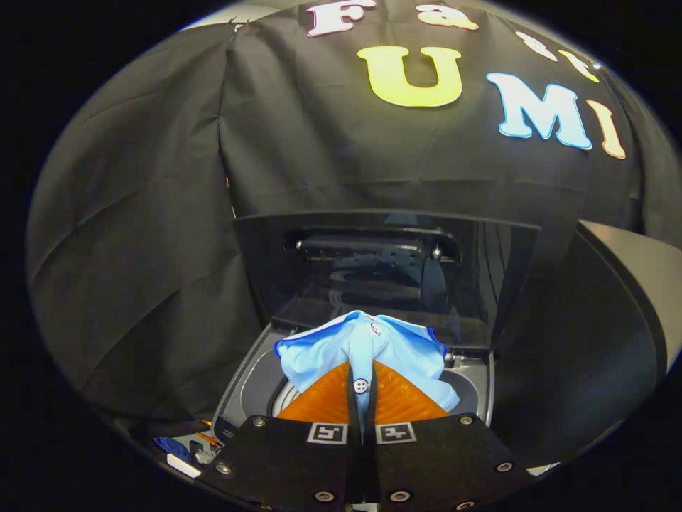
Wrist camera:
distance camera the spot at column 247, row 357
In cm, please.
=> 31.0 centimeters
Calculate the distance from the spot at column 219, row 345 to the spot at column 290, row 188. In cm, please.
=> 63.4 centimeters
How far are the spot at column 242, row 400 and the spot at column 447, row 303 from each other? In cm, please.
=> 31.9 centimeters
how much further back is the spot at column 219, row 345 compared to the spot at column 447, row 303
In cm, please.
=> 40.8 centimeters
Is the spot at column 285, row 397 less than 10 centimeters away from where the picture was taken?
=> No
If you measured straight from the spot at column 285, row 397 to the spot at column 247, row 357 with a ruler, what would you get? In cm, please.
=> 10.0 centimeters
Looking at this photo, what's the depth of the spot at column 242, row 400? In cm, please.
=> 24.5 centimeters
